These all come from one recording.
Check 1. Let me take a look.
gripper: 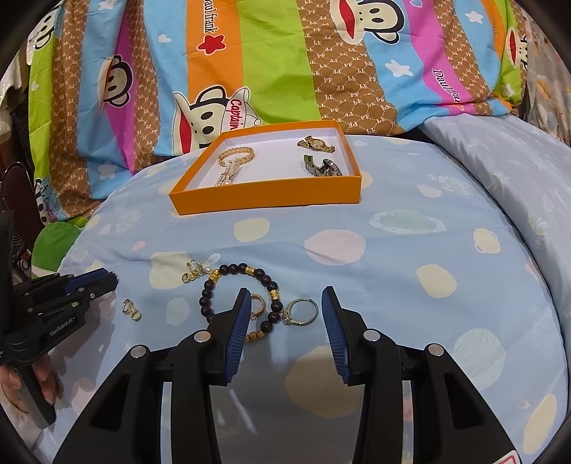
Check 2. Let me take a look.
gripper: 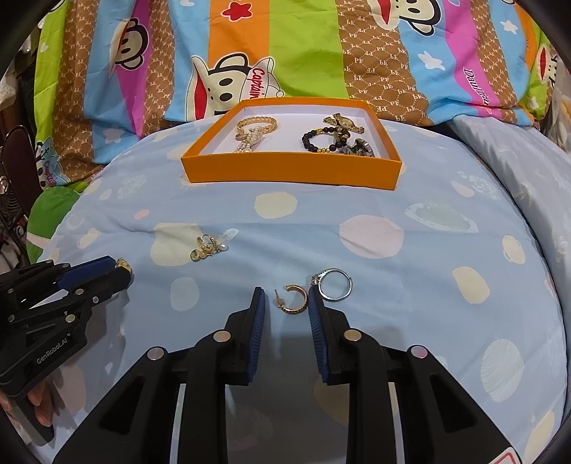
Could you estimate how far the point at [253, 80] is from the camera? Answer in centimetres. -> Roughly 36.0 cm.
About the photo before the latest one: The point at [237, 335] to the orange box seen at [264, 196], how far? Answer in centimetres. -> Roughly 15.4 cm.
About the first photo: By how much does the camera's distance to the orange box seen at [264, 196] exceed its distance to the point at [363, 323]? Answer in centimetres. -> Roughly 12.9 cm.
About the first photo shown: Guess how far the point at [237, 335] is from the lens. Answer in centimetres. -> Roughly 8.6 cm.
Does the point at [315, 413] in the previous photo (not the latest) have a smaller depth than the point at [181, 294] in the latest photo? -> Yes.
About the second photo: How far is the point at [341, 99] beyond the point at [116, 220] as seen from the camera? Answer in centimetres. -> Roughly 9.9 cm.
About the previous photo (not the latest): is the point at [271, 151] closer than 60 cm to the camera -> Yes.
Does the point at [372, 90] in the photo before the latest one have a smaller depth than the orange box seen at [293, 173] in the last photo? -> No.
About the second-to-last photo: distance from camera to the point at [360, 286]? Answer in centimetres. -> Roughly 14.6 cm.
